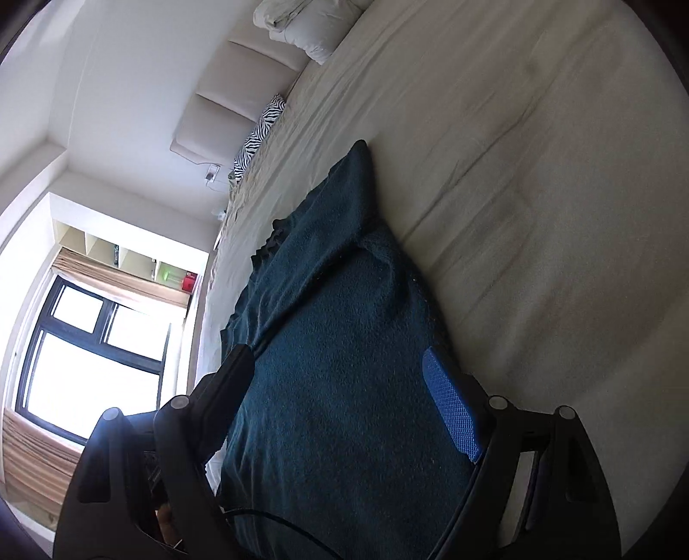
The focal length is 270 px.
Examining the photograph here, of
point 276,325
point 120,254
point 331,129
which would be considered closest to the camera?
point 276,325

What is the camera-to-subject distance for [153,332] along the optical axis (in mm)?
2604

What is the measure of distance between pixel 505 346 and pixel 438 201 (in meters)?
0.127

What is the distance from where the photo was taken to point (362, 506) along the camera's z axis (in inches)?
6.10

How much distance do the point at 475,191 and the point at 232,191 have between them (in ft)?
6.208

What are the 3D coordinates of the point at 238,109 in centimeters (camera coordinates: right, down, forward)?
(-74.7, -122.6, 157.6)

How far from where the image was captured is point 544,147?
0.421 ft

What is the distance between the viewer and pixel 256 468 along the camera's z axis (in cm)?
30.4

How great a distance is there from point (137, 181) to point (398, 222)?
2.897m

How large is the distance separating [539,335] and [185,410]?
6.42 inches

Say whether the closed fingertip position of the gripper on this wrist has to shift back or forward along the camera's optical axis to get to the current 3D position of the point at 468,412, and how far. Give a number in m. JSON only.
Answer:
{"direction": "back", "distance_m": 0.059}

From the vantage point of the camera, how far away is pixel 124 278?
7.815ft

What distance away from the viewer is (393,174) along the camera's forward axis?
0.265 meters

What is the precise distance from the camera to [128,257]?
7.984 ft

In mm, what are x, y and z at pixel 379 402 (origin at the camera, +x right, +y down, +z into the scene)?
(29, 94, 186)

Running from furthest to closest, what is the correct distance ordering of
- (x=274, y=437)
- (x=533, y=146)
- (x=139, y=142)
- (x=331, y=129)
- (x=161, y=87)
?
(x=139, y=142), (x=161, y=87), (x=331, y=129), (x=274, y=437), (x=533, y=146)

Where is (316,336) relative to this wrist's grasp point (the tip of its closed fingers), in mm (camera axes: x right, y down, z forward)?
(-27, 27, 154)

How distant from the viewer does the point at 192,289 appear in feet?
9.074

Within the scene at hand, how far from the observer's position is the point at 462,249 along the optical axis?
17.3 centimetres

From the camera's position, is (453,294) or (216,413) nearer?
(216,413)

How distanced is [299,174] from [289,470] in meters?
0.548

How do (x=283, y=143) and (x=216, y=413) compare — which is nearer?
(x=216, y=413)

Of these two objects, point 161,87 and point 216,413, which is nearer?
point 216,413

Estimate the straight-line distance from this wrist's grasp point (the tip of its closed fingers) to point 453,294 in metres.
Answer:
0.088

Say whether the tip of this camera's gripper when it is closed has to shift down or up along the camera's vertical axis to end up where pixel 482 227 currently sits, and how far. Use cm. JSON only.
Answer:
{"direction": "up", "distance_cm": 7.1}

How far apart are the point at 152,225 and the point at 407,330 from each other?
2743mm

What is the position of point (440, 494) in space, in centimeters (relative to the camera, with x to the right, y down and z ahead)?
(6.1, 13.4, 11.6)
